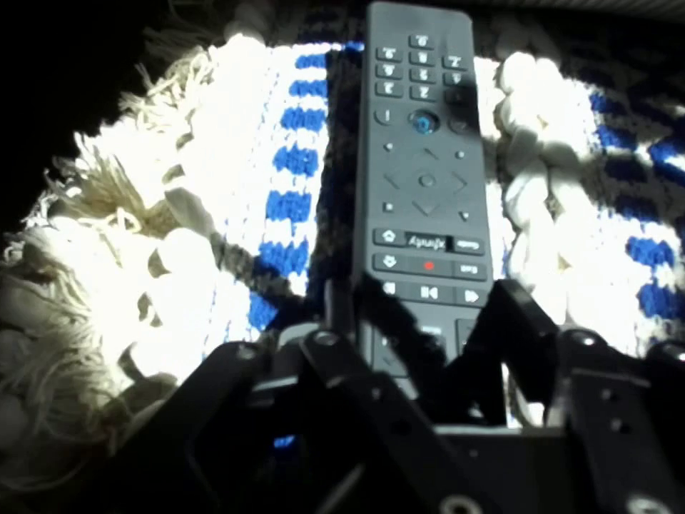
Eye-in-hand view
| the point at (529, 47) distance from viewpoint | 0.260 metres. |
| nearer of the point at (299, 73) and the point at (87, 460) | The point at (87, 460). |
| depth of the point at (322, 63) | 0.244 metres. |
